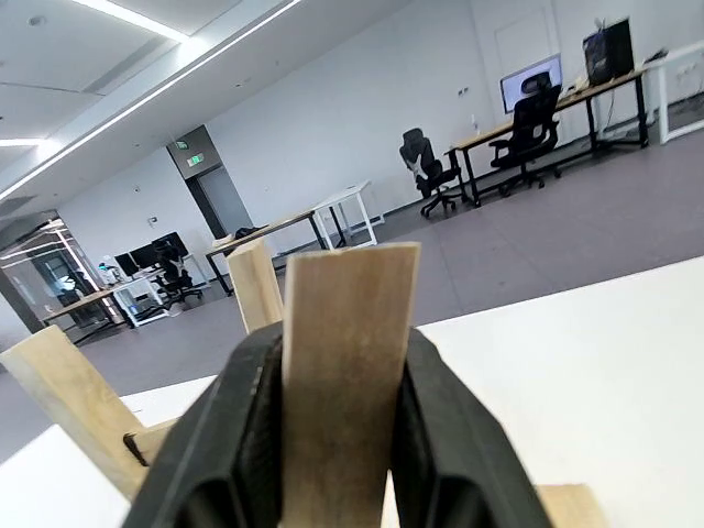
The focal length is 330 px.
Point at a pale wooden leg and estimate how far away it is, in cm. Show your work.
Location: (348, 297)
Edges: (283, 380), (397, 389)
Apparent size = sqrt((397 - 283)**2 + (389 - 380)**2) = 114 px
Physical size ~ 2.3 cm
Distance from the camera = focal length * physical size / apparent size = 330 * 2.3 / 114 = 6.7 cm
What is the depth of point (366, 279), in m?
0.064
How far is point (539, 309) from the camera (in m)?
0.389
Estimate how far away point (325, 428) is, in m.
0.069
